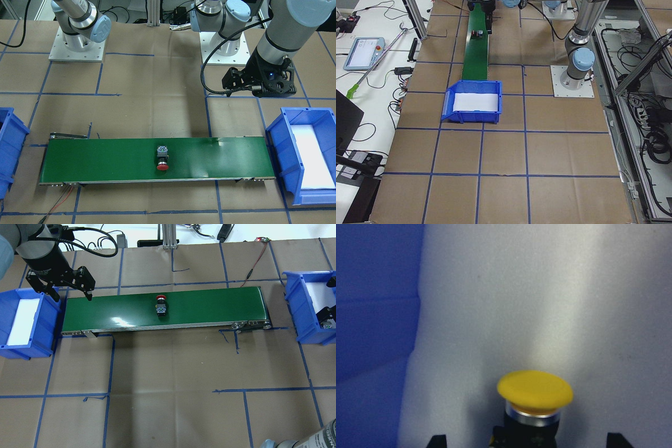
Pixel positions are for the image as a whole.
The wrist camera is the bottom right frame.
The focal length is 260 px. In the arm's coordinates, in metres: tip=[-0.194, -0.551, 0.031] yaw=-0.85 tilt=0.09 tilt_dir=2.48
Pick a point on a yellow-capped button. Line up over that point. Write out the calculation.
Yellow-capped button: at (535, 396)
Going straight down, the gripper lands at: (525, 440)
Gap right in the picture ≈ 0.005 m
Gap up in the picture ≈ 0.036 m
Picture right, in the arm's axes = (cos(yaw), sin(yaw)) = (cos(-0.85), sin(-0.85)) = (0.660, -0.751)
Picture up, in the arm's axes = (-sin(yaw), cos(yaw)) = (0.751, 0.660)
Move = gap right × picture right + gap up × picture up = 0.005 × (0.660, -0.751) + 0.036 × (0.751, 0.660) = (0.030, 0.020) m
Target = tip + move = (-0.194, -0.551) + (0.030, 0.020) = (-0.164, -0.531) m
Length of the move = √(0.030² + 0.020²) = 0.036 m
Lined up before the move (within 0.02 m)? 0.036 ≥ 0.02, so no
